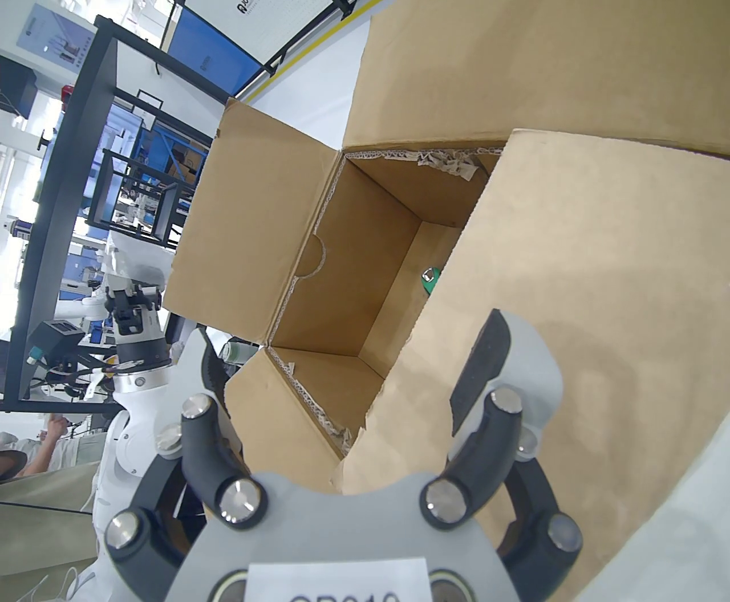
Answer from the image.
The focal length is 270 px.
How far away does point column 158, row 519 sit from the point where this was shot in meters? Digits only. 0.07
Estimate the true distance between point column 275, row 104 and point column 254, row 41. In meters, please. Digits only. 0.67
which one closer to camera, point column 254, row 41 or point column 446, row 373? point column 446, row 373
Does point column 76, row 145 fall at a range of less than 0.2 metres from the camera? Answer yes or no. no
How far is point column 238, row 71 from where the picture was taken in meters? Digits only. 3.05
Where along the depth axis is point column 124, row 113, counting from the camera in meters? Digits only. 2.96
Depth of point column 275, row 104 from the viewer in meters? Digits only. 2.69
